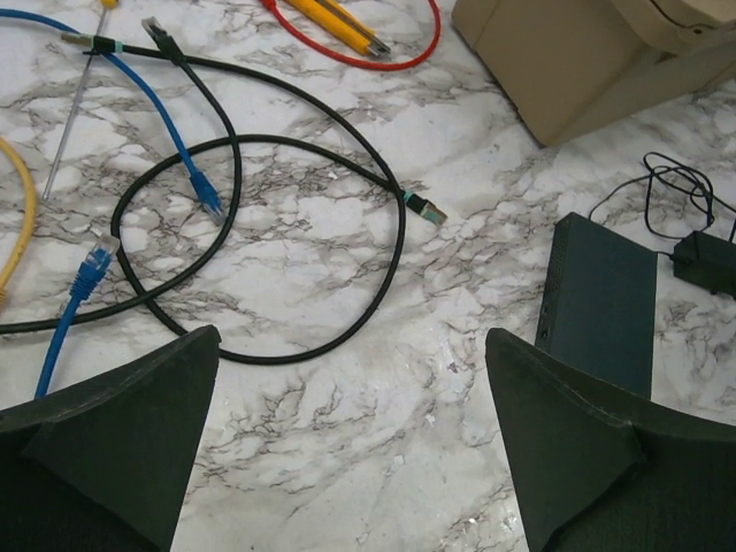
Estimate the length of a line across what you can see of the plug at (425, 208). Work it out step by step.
Physical size ≈ 4.3 cm
Edge pixels: (404, 194), (444, 221)
Size in pixels = √((444 - 404)² + (221 - 194)²) = 48 px
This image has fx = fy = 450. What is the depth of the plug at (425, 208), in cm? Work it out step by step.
Depth = focal length × physical size / size in pixels = 450 × 4.3 / 48 = 40.3 cm
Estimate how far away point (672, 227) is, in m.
0.498
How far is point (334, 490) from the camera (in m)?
0.308
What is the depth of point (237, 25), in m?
0.440
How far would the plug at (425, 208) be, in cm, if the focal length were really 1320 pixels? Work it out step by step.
Depth = focal length × physical size / size in pixels = 1320 × 4.3 / 48 = 118.2 cm
